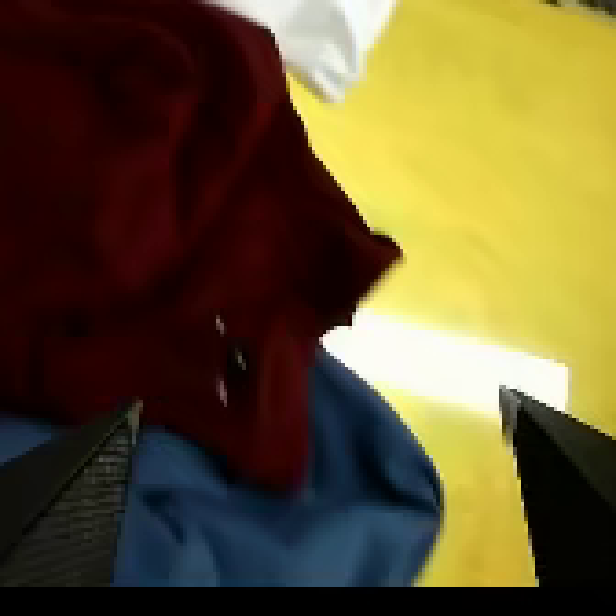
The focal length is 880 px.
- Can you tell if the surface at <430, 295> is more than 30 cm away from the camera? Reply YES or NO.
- YES
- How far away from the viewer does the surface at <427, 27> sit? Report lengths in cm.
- Close to 48.6 cm.
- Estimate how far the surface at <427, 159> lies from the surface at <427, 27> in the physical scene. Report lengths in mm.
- Roughly 76 mm in a straight line.
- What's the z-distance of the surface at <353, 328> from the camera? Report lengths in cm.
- Looks like 44.8 cm.
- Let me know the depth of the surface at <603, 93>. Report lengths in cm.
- Estimated at 52.6 cm.
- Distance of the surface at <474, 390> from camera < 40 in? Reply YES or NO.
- YES
